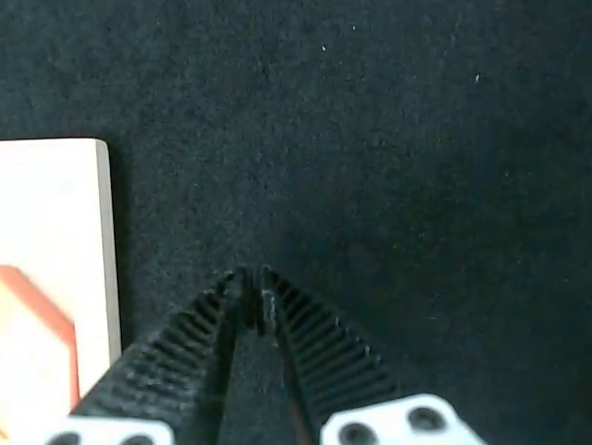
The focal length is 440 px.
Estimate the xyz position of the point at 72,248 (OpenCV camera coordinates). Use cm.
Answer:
(-7.0, 0.8, 14.0)

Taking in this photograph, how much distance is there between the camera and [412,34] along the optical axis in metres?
0.139

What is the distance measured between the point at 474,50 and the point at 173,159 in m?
0.100

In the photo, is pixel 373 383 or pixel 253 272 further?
pixel 253 272

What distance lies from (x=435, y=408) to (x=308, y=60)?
4.11 inches

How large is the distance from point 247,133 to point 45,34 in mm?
70

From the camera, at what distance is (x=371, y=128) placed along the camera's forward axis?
0.461ft

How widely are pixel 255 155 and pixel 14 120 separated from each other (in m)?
0.077

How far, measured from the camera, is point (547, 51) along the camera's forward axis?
0.456 ft

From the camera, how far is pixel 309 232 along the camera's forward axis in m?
0.142

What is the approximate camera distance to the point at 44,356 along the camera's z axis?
0.465 feet

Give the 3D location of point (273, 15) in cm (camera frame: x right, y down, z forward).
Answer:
(-0.7, -6.4, 13.8)

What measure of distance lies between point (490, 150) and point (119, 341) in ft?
0.435

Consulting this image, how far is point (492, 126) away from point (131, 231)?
0.119m

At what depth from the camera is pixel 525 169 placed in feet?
0.463

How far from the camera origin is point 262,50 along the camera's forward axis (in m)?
0.139

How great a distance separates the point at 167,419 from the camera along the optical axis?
0.079m

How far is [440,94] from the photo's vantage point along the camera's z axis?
5.50 inches

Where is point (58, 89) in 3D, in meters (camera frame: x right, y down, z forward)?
(-0.075, -0.042, 0.139)

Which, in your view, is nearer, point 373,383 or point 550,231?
point 373,383
